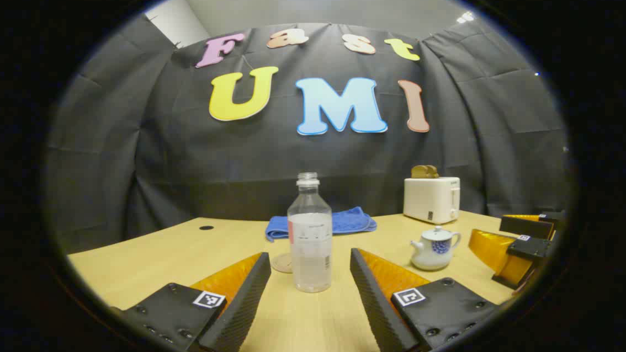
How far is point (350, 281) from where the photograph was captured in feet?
0.784

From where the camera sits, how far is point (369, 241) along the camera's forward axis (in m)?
0.408

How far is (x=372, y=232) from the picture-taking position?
482 mm

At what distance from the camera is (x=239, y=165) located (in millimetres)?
638

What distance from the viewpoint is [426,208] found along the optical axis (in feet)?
1.554

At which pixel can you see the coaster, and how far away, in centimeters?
[283, 262], 31.4 centimeters

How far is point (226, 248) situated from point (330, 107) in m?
0.672

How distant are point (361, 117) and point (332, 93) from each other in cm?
17.2

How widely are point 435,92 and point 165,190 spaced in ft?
4.995

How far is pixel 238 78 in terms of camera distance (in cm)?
64.8

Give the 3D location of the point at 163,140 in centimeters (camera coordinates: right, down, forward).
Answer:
(-71.8, -19.7, 60.5)

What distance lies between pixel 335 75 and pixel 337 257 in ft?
2.625

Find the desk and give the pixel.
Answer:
(133, 256)

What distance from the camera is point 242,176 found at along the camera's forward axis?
0.637 m

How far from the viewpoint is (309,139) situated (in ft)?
2.172

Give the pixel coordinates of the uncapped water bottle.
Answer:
(310, 236)

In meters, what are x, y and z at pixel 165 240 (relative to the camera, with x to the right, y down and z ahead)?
(-0.446, 0.224, 0.362)
